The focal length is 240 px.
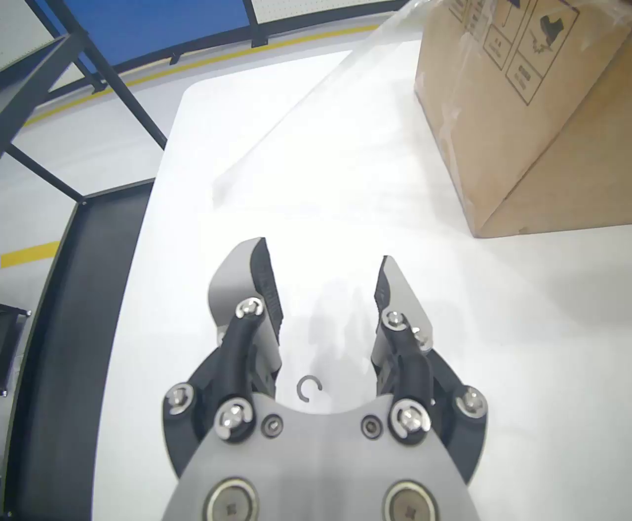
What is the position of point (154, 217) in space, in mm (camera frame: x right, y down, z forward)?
(-194, -50, 265)

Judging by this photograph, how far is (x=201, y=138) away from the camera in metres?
0.319

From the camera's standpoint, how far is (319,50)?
5.298 ft

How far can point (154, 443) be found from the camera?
0.542 ft

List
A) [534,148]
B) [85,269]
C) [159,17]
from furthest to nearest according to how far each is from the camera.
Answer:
[159,17], [85,269], [534,148]

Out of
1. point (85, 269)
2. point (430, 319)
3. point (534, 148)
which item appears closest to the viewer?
point (534, 148)

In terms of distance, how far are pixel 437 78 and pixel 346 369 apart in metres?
0.293

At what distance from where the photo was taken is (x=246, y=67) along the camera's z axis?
1.615m

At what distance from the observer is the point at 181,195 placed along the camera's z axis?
10.84 inches

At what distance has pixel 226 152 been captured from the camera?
0.984ft

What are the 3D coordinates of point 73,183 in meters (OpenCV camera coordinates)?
(-1.386, -0.429, 1.222)

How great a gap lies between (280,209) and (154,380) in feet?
0.625

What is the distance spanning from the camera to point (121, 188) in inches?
24.67

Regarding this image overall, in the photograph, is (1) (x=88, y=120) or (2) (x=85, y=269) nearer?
(2) (x=85, y=269)

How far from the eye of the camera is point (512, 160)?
145mm

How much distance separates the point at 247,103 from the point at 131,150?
143.0 centimetres

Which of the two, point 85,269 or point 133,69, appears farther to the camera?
point 133,69

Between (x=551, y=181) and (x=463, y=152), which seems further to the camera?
(x=463, y=152)

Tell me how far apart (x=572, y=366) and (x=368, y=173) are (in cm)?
23.7

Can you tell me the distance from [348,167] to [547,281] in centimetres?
20.9

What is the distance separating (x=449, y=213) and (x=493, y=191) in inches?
1.97

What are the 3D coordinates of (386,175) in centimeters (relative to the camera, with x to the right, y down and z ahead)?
(6.8, -9.0, 24.8)

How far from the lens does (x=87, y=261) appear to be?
1.757ft
